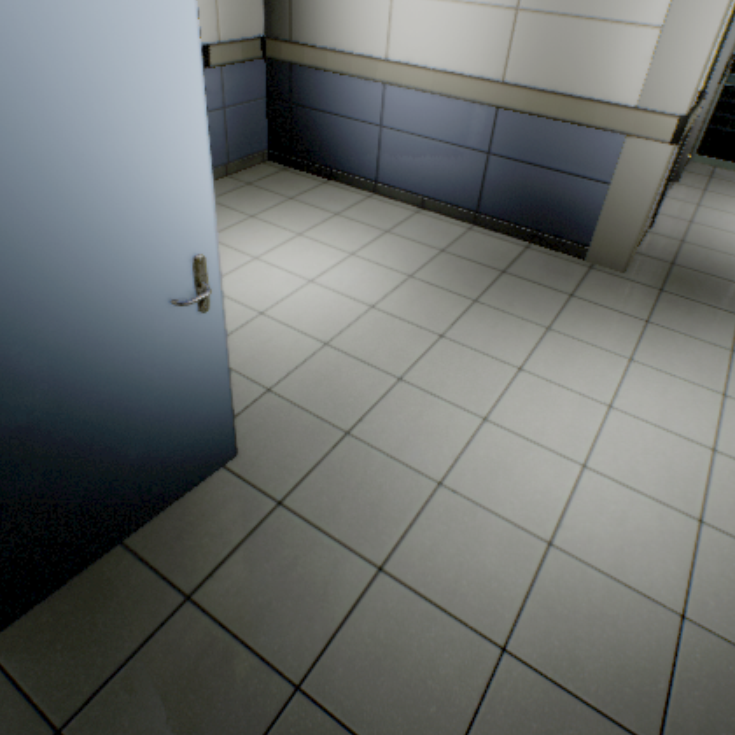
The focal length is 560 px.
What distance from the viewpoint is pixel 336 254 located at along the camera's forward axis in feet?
13.4

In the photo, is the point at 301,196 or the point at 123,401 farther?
the point at 301,196

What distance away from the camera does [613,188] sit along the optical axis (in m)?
3.90

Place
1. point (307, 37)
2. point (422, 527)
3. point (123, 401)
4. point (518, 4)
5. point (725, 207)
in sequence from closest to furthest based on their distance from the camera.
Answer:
point (123, 401) < point (422, 527) < point (518, 4) < point (307, 37) < point (725, 207)

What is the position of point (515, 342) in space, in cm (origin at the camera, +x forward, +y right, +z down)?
(341, 89, -17)

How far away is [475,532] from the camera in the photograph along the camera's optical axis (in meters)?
2.37

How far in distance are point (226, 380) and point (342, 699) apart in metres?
1.16

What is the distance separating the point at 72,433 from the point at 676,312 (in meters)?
3.69

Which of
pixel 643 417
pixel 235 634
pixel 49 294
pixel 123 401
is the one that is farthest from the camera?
pixel 643 417

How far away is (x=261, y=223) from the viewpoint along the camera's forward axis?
4.41 m

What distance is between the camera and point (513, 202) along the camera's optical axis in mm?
4373

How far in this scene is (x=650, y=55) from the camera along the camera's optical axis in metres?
3.38

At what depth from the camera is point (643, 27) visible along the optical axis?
3325mm

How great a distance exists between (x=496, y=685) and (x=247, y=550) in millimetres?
989

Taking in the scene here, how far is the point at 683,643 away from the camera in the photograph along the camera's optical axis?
2.10 meters

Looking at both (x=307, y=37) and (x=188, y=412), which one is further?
(x=307, y=37)

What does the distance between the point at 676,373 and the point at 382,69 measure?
312 centimetres

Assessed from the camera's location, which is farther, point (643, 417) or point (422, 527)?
point (643, 417)

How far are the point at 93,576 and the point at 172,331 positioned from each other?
38.2 inches

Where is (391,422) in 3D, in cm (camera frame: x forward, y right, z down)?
(282, 11, 26)

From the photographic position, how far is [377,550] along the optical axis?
228cm

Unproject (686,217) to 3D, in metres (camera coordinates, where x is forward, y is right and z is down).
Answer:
(5.09, 2.92, -1.39)

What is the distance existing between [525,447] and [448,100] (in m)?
2.87
